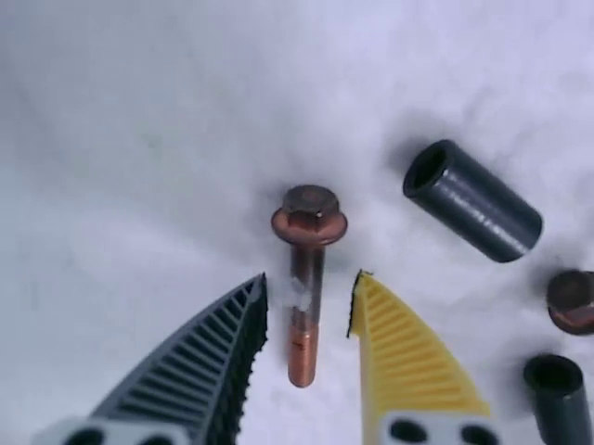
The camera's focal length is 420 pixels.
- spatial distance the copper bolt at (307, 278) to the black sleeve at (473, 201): 0.048 m
